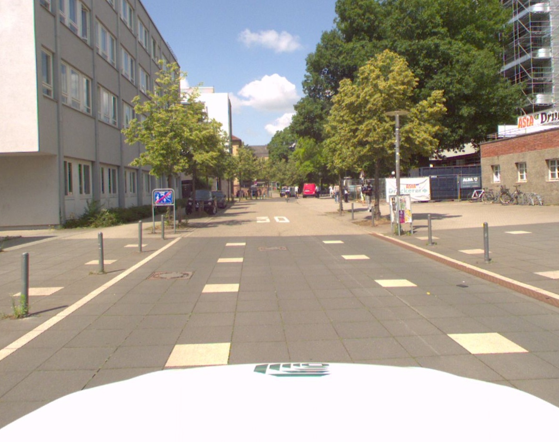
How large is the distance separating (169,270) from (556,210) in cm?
1896

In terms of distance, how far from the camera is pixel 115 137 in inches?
1091

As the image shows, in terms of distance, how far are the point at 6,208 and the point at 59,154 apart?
3.09m

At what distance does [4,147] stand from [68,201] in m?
4.04

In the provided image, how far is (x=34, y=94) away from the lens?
692 inches

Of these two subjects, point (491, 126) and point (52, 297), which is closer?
point (52, 297)

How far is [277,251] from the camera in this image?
37.6 ft

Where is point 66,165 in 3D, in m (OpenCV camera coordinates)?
(-9.84, -2.58, 21.26)

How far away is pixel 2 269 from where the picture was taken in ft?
30.6

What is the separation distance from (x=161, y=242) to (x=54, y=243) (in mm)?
3181

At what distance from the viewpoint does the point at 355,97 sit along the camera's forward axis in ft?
58.8

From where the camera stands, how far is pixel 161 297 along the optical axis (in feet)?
22.3

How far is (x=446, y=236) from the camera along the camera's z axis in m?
13.8

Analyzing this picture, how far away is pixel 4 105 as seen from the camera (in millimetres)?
17515

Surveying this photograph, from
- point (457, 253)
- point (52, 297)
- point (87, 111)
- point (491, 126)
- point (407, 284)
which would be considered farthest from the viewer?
point (491, 126)

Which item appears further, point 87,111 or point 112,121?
point 112,121

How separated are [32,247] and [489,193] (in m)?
25.3

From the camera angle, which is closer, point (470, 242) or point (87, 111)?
point (470, 242)

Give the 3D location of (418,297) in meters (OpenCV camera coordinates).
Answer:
(1.94, 1.04, 6.54)

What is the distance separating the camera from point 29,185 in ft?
64.0

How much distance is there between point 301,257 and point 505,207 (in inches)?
730

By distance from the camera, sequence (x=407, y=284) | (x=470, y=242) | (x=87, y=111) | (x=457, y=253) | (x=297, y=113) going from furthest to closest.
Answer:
(x=297, y=113)
(x=87, y=111)
(x=470, y=242)
(x=457, y=253)
(x=407, y=284)

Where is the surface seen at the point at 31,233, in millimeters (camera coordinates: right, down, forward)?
(-9818, 437, 18438)
